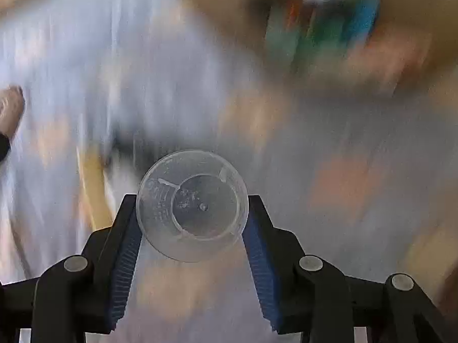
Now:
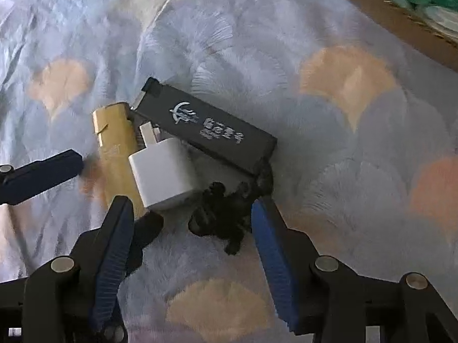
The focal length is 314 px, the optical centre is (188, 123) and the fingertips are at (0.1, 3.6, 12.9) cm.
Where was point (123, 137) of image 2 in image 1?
[99, 171]
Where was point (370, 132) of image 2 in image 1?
[274, 153]
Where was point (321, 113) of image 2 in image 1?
[236, 143]
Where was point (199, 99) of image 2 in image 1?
[150, 141]
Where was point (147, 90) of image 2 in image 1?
[115, 138]
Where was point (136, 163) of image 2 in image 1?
[110, 187]
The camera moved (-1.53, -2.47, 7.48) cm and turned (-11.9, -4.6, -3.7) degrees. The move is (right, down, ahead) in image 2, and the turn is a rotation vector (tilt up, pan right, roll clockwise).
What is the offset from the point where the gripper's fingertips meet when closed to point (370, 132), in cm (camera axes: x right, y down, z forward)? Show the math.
Same point in image 1: (274, 153)
Lens distortion: too large to triangulate
Depth ≈ 14.6 cm
Right of the camera ≈ 9.6 cm
Down from the camera ≈ 0.5 cm
Offset = (right, down, depth) - fingertips = (9.6, 0.5, 14.6) - (0.1, 3.6, 12.9) = (9.5, -3.1, 1.7) cm
Between the fingers? no
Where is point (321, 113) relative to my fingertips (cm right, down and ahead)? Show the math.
Same point in image 1: (236, 143)
Lens distortion: too large to triangulate
Depth ≈ 15.7 cm
Right of the camera ≈ 7.1 cm
Down from the camera ≈ -0.6 cm
Offset = (right, down, depth) - fingertips = (7.1, -0.6, 15.7) - (0.1, 3.6, 12.9) = (7.0, -4.2, 2.8) cm
Between the fingers? no
